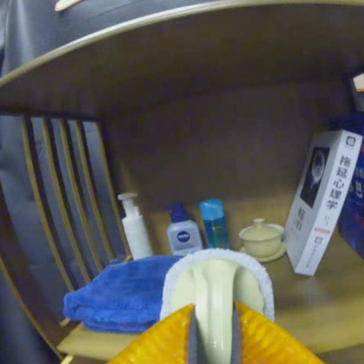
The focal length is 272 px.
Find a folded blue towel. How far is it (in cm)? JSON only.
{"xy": [119, 295], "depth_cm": 31.4}
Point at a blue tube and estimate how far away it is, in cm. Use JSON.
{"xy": [215, 223], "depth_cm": 47.1}
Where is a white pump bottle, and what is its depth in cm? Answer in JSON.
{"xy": [134, 223], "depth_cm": 49.7}
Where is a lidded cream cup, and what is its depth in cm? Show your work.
Location: (262, 238)
Endpoints: (239, 245), (282, 236)
Apparent span = √((282 − 239)² + (245 − 236)²) = 44 px
Actual span ≈ 7.5 cm
Distance from the camera = focal length × actual span ÷ apparent span = 272 × 7.5 ÷ 44 = 46.4 cm
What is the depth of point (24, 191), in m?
0.577
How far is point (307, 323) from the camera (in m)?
0.286
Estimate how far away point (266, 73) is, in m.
0.404
